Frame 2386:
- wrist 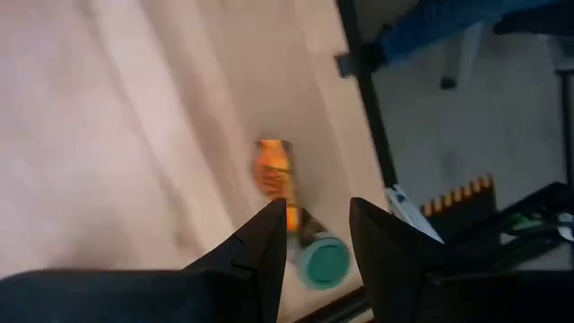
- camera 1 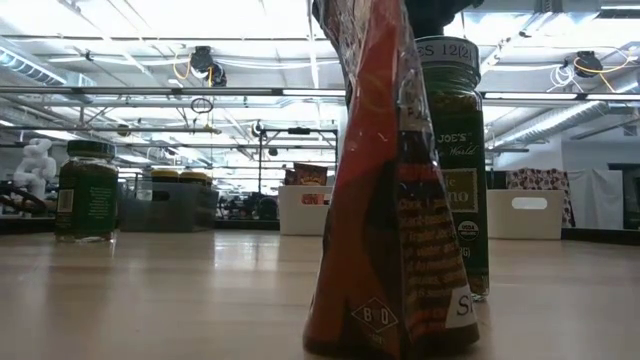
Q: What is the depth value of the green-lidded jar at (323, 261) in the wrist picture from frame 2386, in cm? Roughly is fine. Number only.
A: 22
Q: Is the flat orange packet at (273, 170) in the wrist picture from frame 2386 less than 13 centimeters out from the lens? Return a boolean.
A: false
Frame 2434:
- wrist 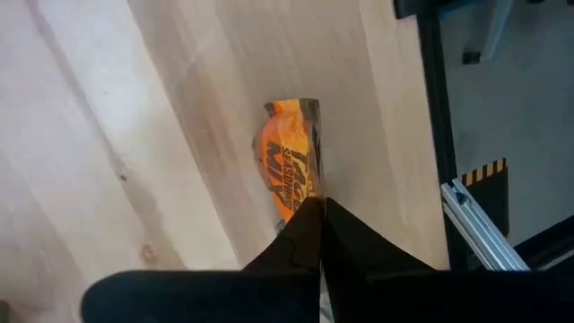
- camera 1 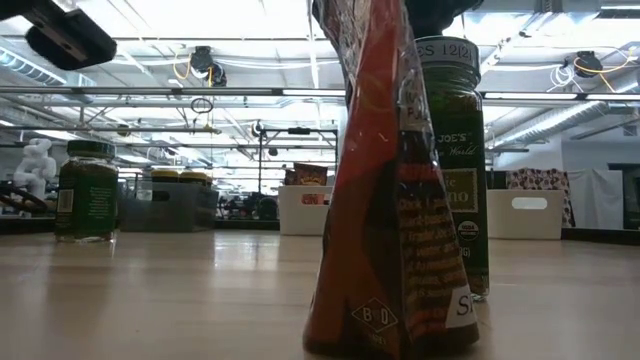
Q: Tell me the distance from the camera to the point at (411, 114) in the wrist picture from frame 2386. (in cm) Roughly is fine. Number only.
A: 128
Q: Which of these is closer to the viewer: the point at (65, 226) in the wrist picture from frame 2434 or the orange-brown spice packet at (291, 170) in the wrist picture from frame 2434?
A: orange-brown spice packet at (291, 170) in the wrist picture from frame 2434
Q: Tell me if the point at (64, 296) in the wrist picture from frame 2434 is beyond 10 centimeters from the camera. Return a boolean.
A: true
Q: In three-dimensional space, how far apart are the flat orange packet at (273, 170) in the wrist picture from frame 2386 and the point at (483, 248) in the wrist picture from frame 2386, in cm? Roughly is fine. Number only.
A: 34
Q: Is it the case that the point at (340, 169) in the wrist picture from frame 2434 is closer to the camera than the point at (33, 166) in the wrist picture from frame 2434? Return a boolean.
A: false
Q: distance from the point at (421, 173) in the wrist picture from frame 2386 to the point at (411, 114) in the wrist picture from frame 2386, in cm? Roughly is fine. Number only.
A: 28
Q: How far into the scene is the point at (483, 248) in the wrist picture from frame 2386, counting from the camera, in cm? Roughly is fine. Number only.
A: 40
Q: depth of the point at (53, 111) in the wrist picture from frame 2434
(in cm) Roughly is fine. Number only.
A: 16
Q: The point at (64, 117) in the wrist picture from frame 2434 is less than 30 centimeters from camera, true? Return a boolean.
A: true
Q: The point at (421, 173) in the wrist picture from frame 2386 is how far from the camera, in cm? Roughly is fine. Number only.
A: 135
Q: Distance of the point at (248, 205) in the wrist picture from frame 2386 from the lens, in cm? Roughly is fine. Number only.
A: 31
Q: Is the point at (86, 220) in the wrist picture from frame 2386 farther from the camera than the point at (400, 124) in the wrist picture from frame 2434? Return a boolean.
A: true
